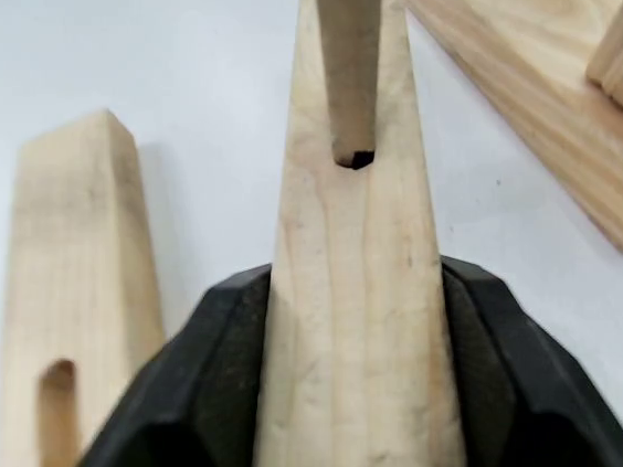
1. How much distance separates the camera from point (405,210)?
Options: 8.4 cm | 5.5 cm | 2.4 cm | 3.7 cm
8.4 cm
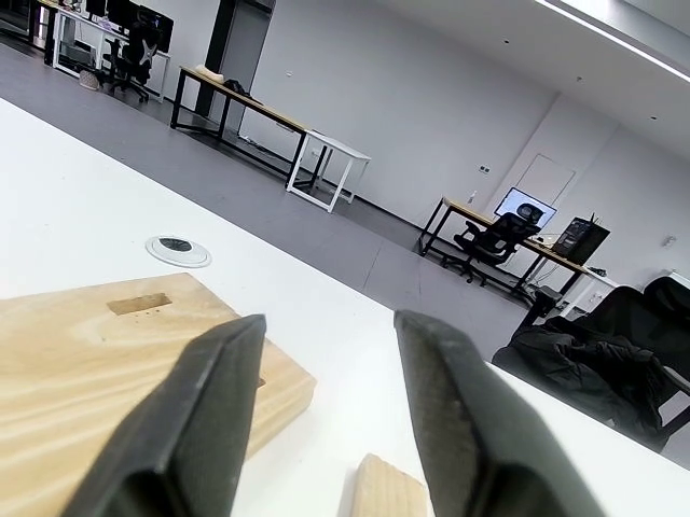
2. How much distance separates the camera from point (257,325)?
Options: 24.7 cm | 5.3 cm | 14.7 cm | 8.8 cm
8.8 cm
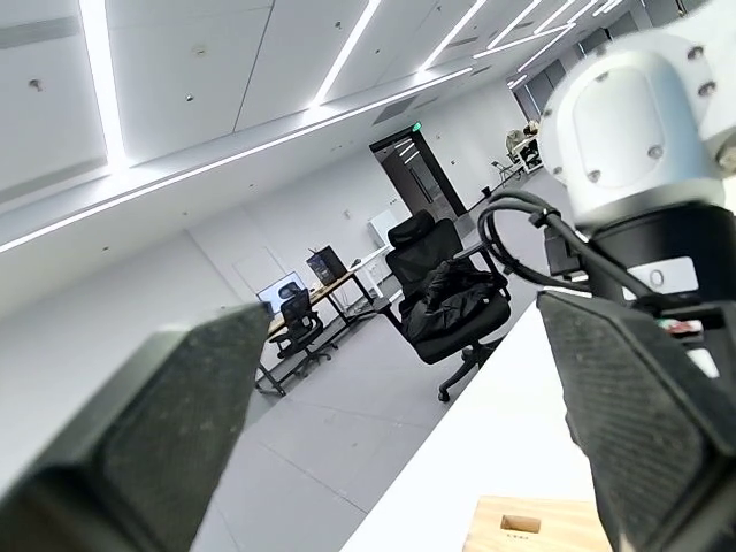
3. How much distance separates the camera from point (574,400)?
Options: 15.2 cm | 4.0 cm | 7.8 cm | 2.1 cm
7.8 cm
